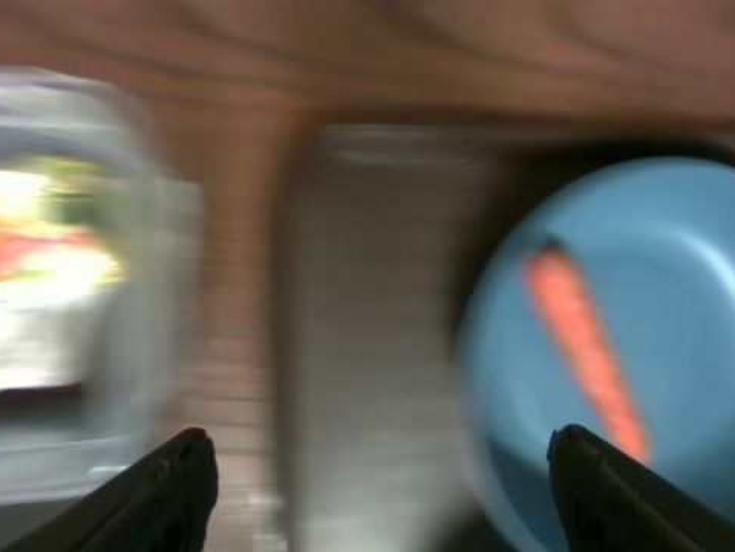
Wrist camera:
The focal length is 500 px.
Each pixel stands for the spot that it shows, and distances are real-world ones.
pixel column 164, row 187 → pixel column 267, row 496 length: 7 inches
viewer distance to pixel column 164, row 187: 10 inches
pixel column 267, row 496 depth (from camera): 10 inches
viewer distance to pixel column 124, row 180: 10 inches
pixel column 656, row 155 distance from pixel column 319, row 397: 9 inches
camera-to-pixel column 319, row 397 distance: 10 inches
